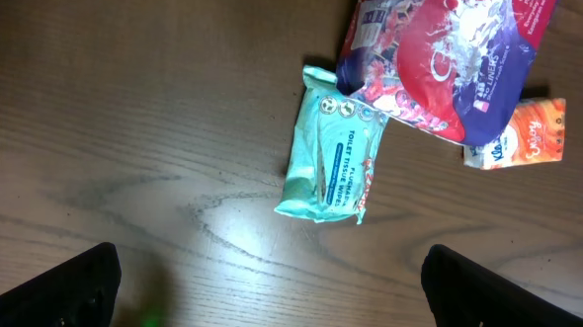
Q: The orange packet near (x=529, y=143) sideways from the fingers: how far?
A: Right: 8.4 inches.
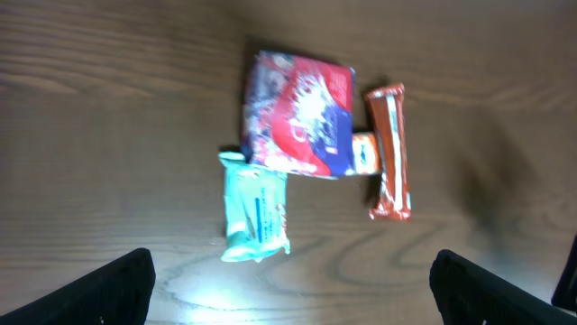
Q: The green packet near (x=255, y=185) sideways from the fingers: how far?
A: Left: 1.5 inches.
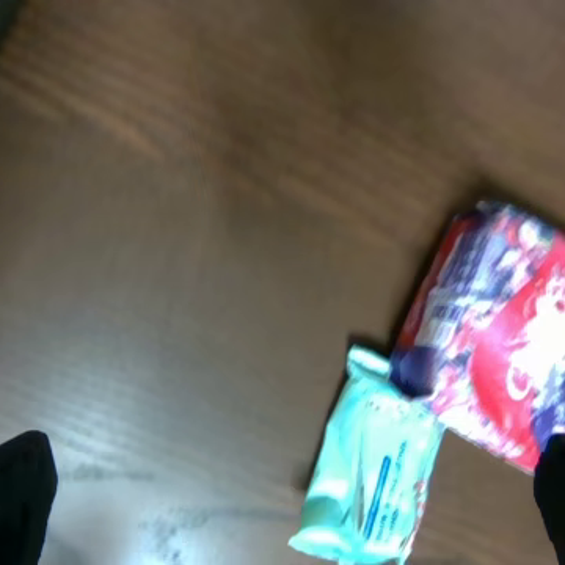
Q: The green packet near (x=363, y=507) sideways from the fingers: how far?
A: Right: 1.6 inches.
